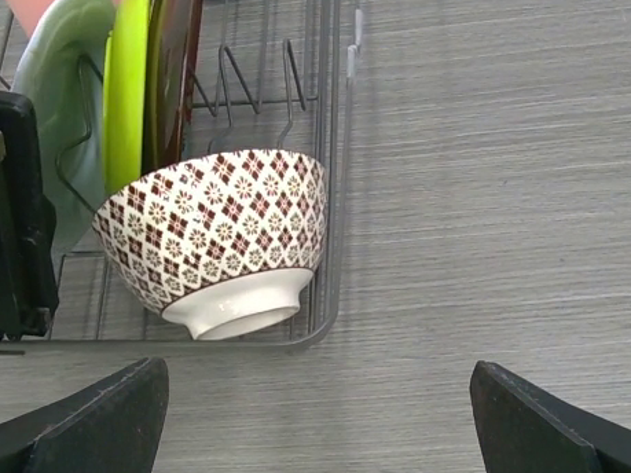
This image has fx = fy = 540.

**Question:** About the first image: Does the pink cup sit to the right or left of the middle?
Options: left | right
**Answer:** left

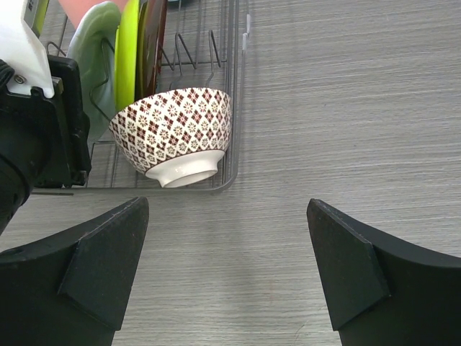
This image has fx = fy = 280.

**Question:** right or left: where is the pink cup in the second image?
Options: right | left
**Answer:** left

